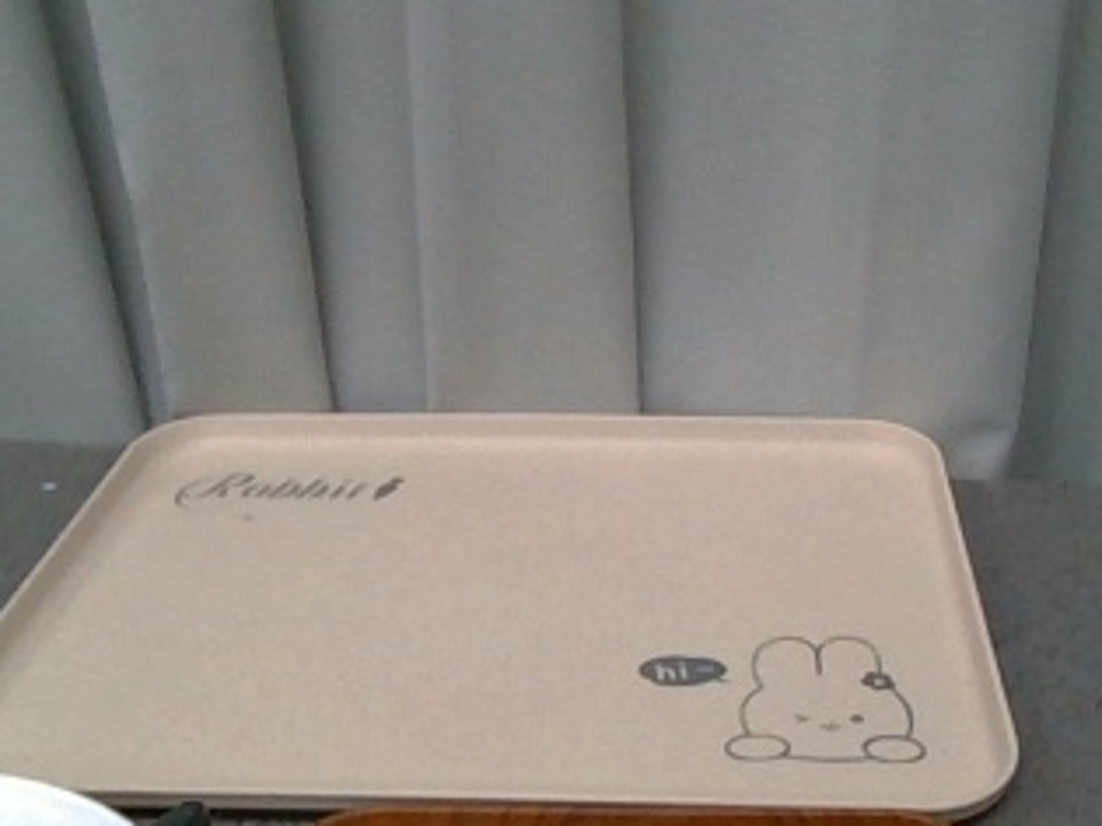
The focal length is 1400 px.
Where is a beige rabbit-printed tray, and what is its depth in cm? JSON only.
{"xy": [295, 610], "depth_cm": 55.4}
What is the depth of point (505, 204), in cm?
59.8
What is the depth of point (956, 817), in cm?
44.6
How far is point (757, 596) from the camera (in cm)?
56.1
